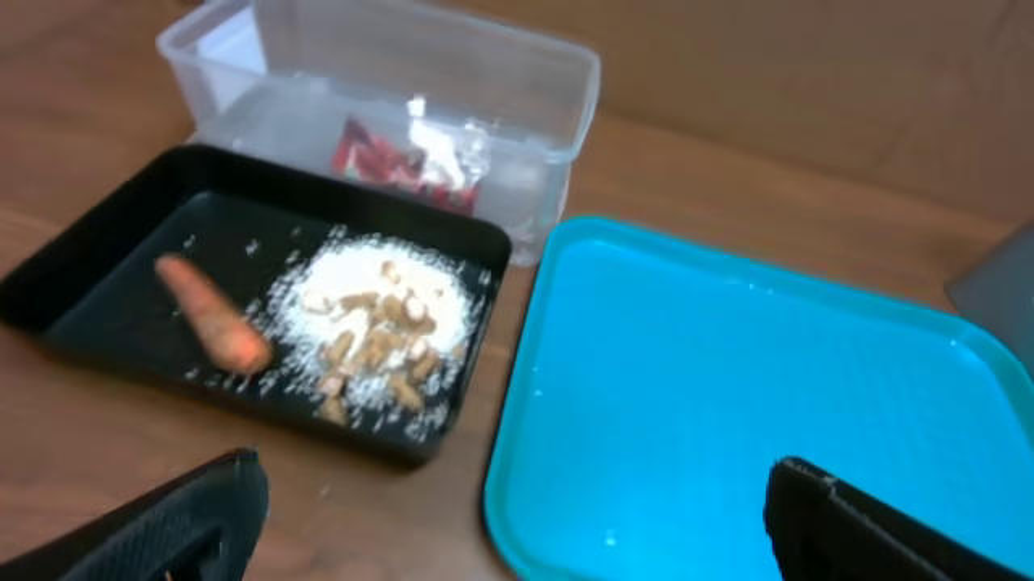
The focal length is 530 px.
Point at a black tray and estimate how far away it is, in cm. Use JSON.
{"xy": [214, 200], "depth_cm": 41.2}
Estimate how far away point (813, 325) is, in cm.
44.2
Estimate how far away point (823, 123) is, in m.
0.580
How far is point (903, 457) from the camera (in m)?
0.368
